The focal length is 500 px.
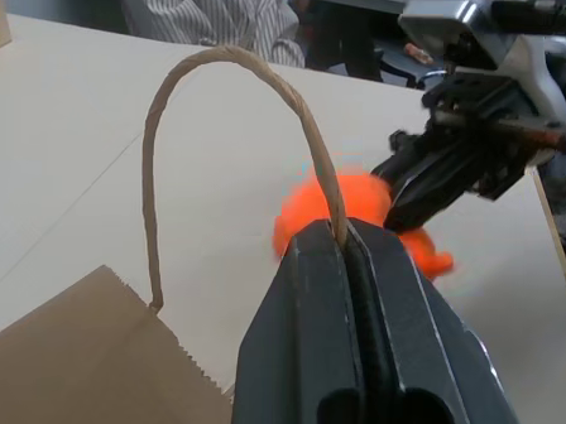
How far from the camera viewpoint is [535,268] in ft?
1.38

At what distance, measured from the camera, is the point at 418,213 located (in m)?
0.24

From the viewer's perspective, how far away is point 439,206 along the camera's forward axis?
240 millimetres

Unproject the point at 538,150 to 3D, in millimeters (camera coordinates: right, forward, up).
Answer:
(124, 242, 30)

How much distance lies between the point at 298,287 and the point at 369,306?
0.01m

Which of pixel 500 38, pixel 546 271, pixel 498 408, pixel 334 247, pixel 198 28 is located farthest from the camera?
pixel 198 28

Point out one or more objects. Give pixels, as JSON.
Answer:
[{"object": "handle", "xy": [296, 100]}]

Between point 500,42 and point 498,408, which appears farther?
point 500,42

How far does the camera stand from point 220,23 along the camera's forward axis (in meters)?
0.98

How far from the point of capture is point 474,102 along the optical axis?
237 mm

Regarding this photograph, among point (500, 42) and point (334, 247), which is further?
point (500, 42)

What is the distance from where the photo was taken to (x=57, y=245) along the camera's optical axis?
1.297 ft

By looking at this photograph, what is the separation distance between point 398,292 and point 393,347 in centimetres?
1.0

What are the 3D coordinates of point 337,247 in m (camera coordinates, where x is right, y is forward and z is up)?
(0.009, 0.082, -0.006)

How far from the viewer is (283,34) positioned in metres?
1.08

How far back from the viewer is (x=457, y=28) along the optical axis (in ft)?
0.65

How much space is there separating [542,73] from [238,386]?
0.23m

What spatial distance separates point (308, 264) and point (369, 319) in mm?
13
